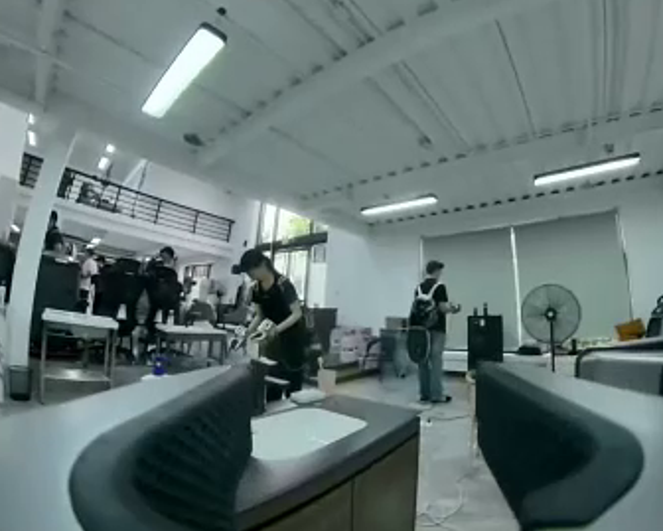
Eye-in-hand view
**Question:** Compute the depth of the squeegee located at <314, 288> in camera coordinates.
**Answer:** I'd need a view that shows the squeegee, and this one doesn't.

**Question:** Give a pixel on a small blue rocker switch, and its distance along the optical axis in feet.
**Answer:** This photo doesn't show any small blue rocker switch.

